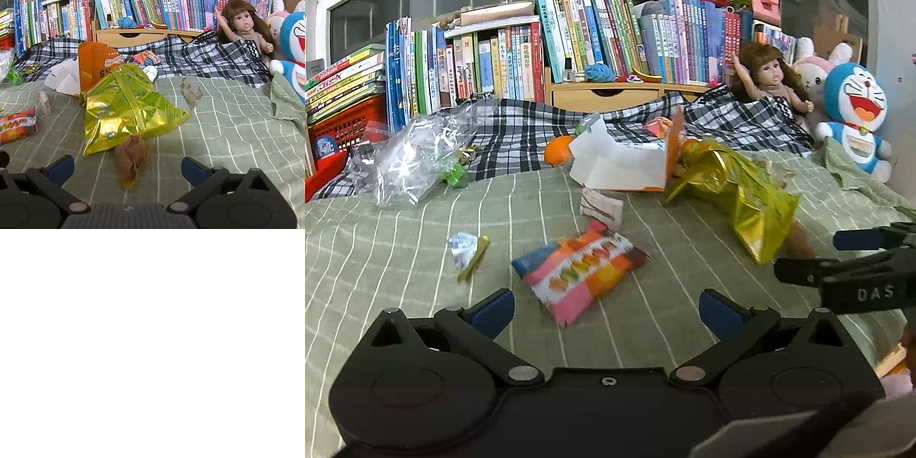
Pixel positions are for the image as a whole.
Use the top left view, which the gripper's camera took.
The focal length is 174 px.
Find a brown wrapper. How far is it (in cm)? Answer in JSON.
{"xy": [131, 159], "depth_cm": 15.8}
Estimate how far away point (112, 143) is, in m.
0.182
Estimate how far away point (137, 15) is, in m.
0.562
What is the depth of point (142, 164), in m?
0.174
